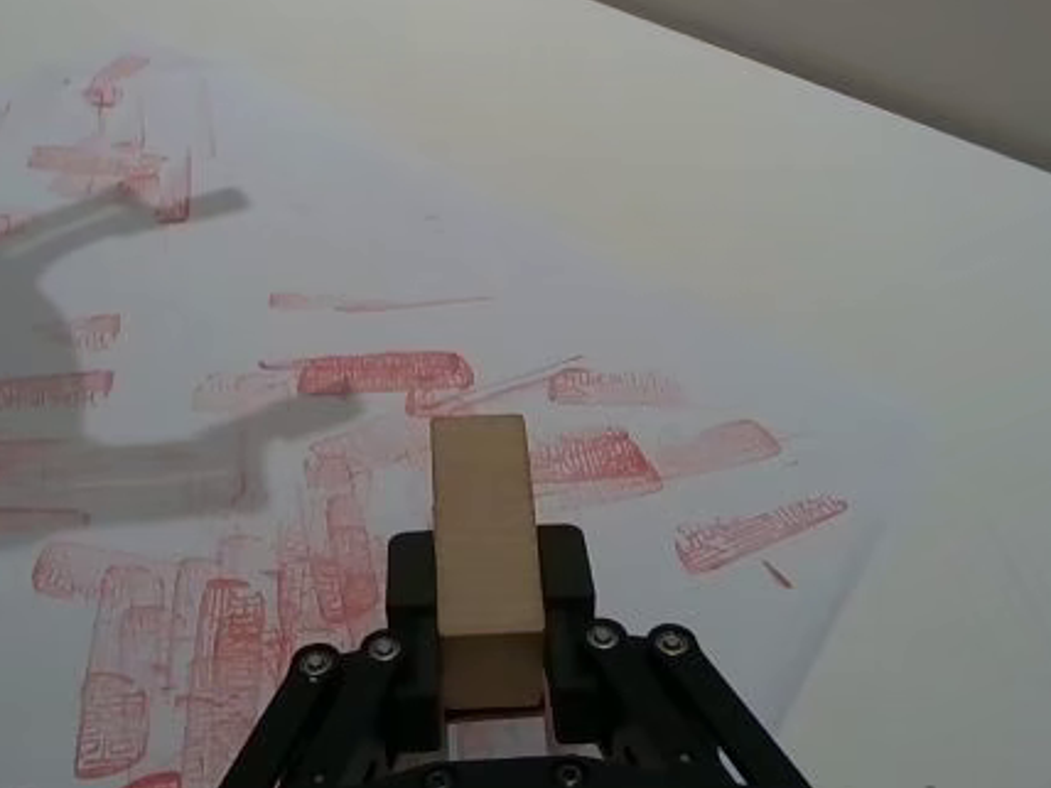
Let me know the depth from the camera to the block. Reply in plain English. Seen from the camera, the block lies at a depth of 6.5 inches.
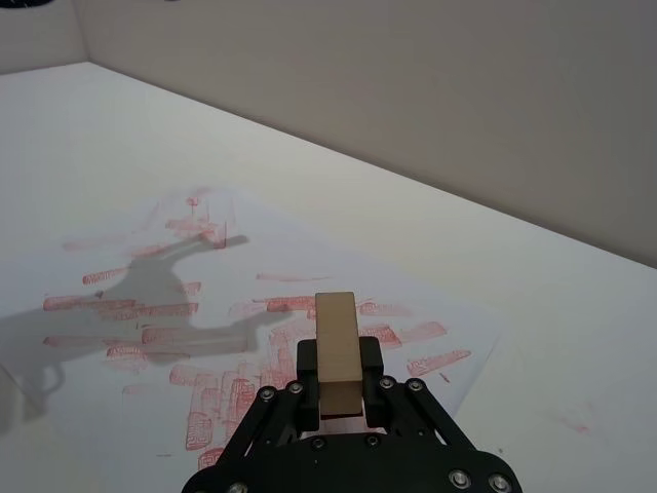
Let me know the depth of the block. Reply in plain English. Seen from the camera, the block lies at a depth of 6.2 inches.
